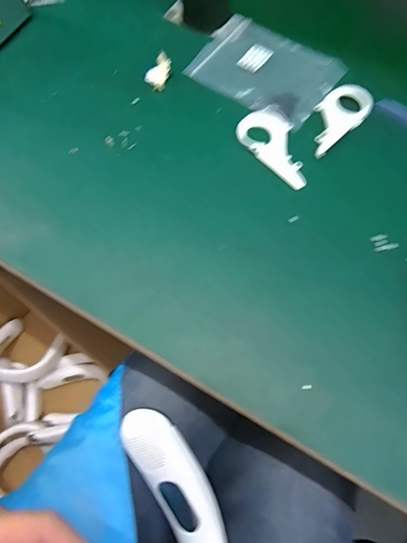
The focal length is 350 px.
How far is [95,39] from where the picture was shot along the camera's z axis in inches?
16.52

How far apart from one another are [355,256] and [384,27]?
454 millimetres

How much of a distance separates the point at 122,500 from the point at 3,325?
844 mm

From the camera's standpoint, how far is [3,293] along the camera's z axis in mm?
897

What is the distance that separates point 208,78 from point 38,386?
91.8 cm

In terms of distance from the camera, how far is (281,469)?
35.9cm

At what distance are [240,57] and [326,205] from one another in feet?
0.668

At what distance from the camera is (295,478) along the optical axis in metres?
0.352

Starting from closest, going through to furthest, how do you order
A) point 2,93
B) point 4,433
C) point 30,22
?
point 2,93
point 30,22
point 4,433

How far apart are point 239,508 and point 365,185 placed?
34.8 cm

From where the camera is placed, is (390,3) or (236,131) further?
(390,3)

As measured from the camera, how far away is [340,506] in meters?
0.350

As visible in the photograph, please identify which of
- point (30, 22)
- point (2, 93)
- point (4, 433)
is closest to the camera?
point (2, 93)

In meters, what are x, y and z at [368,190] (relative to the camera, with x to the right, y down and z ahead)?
(0.156, -0.077, 0.329)

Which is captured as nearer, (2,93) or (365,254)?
(365,254)

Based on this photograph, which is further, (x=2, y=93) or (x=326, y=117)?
(x=2, y=93)

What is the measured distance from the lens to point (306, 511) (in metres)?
0.342

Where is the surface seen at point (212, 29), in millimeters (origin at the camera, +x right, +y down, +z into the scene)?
(11, -292, 418)

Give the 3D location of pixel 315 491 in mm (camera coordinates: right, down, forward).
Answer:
(112, 219, 347)

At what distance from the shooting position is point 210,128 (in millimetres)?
361

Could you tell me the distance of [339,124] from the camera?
1.147 feet

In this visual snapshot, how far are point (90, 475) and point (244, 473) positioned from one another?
16.0 centimetres

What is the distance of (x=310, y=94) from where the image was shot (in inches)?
14.46
